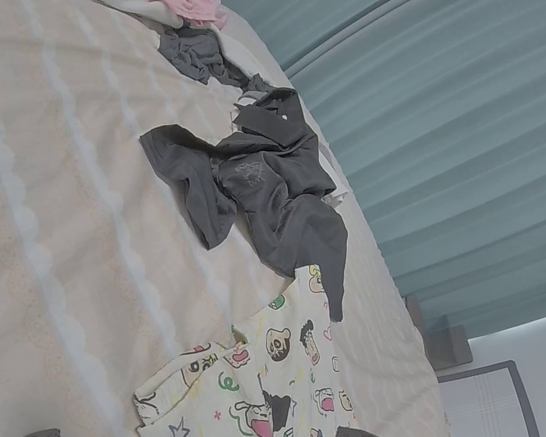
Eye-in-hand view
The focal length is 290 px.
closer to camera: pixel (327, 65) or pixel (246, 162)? It looks like pixel (246, 162) is nearer.
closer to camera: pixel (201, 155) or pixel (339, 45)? It looks like pixel (201, 155) is nearer.
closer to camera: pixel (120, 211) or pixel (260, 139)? It looks like pixel (120, 211) is nearer.
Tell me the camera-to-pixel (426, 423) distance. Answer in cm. It's about 64.7 centimeters away.
